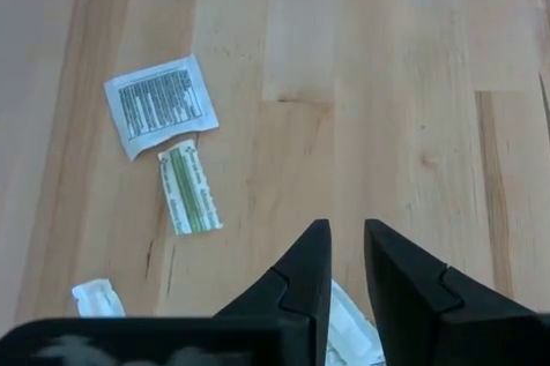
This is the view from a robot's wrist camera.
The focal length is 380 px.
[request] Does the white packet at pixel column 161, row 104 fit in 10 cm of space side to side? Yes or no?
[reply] Yes.
